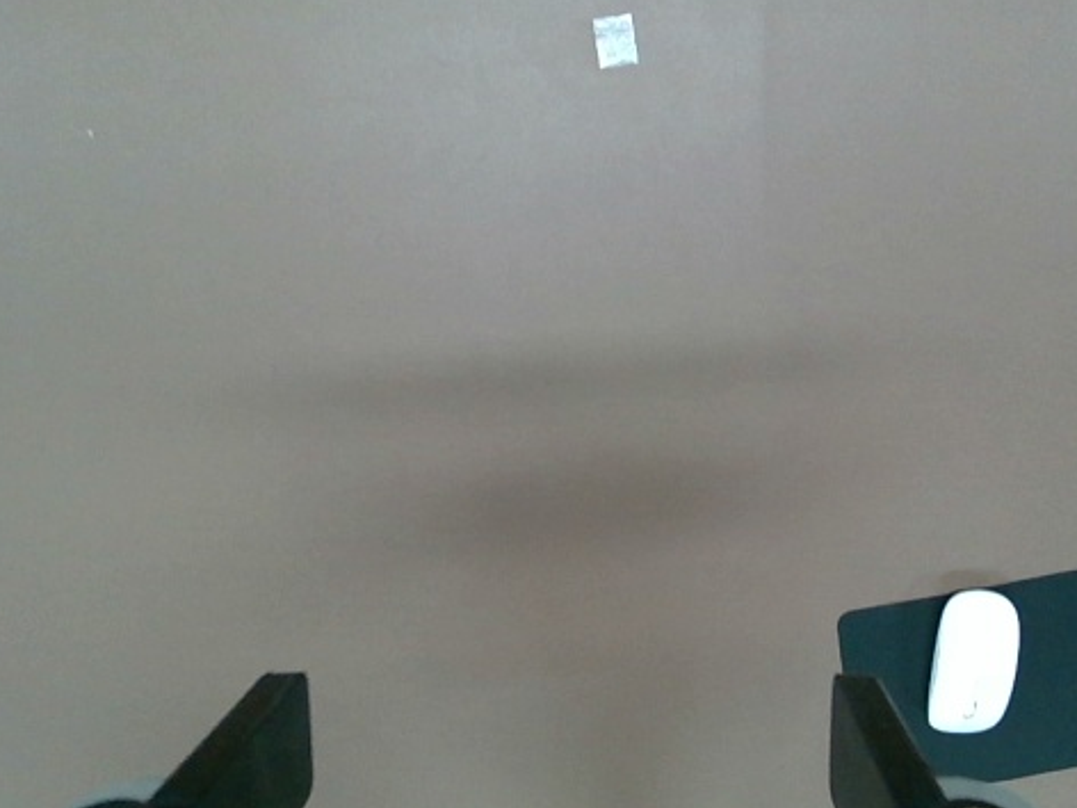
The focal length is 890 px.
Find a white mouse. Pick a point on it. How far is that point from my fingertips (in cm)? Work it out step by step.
Where the fingertips would meet: pixel (572, 696), depth ≈ 16.4 cm
White mouse: pixel (977, 642), depth ≈ 62.6 cm
Forward = object depth − fingertip depth = 62.6 − 16.4 = 46.2 cm
Right of the fingertips ≈ 25.9 cm
Down from the fingertips ≈ 13.8 cm
Straight-line distance = √(forward² + right² + down²) = √(46.2² + 25.9² + 13.8²) = 54.7 cm
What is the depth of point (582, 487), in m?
0.61
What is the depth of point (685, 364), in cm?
59.3
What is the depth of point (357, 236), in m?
0.56
